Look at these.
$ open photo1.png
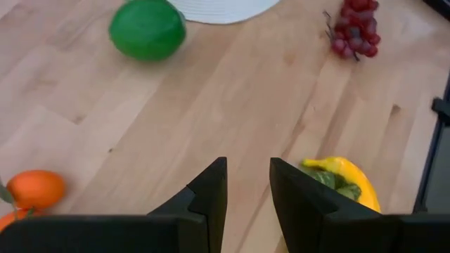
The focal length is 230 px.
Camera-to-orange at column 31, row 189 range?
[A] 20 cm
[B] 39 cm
A

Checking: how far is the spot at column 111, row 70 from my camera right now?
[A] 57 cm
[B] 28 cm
B

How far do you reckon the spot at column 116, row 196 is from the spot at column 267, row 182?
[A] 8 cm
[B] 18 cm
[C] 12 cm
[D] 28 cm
B

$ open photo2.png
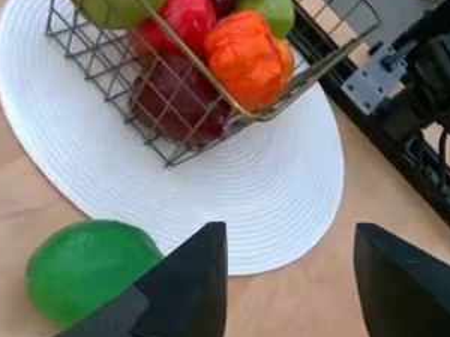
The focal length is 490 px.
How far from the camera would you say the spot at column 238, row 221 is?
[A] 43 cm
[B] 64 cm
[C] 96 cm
A

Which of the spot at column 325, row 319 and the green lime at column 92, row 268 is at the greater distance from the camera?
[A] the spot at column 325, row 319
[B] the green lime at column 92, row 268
A

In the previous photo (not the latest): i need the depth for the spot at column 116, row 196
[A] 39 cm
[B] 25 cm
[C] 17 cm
B

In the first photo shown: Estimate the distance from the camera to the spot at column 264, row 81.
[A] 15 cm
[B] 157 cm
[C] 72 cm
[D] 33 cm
D

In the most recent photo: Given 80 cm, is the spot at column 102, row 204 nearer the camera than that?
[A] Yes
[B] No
A

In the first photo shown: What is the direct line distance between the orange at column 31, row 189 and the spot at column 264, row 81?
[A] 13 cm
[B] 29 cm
B

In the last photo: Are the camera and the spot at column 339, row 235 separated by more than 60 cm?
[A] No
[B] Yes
A

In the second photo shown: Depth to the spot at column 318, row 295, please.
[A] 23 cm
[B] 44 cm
B

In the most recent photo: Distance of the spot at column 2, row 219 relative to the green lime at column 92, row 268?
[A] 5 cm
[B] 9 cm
B

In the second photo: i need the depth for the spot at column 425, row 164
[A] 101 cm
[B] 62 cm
B

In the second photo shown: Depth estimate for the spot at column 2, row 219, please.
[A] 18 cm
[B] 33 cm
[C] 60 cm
B

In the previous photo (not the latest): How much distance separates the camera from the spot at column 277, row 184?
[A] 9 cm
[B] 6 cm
A

